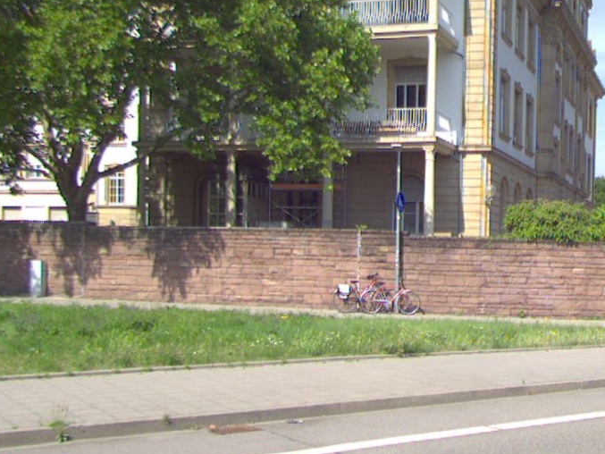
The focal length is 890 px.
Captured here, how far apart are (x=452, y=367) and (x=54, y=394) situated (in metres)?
5.38

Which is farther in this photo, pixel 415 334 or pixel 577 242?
pixel 577 242

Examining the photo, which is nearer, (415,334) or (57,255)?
(415,334)

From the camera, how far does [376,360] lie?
1324 centimetres

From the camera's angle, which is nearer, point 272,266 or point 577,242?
point 577,242

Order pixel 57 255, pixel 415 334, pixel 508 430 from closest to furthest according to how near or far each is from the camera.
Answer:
pixel 508 430, pixel 415 334, pixel 57 255

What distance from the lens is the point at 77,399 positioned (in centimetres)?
992

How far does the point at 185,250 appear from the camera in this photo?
27918mm

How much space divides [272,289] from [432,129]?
11717 mm

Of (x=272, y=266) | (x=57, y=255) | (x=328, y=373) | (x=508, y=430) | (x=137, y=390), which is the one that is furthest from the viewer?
(x=57, y=255)

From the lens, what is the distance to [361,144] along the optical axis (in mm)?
36364

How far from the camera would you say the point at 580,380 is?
11954 mm

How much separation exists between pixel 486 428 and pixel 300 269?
58.3 ft

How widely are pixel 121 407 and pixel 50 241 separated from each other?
70.9 feet

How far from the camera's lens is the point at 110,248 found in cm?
2905

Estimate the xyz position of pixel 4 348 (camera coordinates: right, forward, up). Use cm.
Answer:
(-435, 1409, -176)

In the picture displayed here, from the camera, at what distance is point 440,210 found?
124 feet

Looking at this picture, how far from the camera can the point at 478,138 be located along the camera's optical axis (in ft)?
122

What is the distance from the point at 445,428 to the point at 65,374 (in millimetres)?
5052

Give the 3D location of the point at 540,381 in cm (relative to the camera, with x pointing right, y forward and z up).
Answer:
(322, 1161, -201)

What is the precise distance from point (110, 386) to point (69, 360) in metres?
1.46

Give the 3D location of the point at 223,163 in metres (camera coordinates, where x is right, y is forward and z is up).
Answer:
(-3.22, 39.65, 2.56)

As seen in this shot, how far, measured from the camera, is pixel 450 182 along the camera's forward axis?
37631mm
